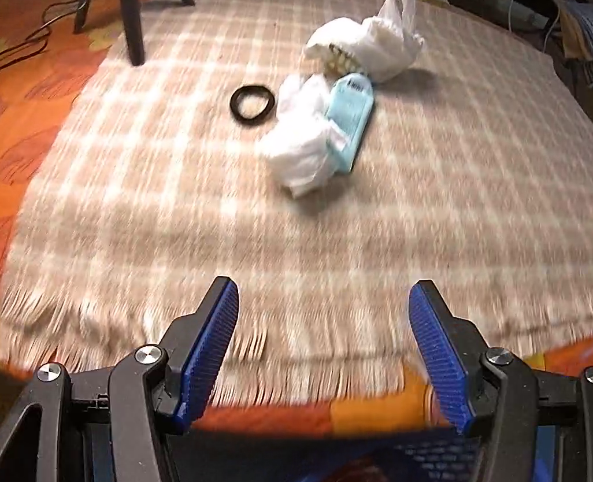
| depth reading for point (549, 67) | 46.3 cm. |
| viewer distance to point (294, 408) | 17.5 cm. |
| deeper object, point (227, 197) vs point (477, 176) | Point (477, 176). |
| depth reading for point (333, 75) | 30.4 cm. |
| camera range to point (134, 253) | 19.8 cm. |
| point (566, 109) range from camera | 39.7 cm. |
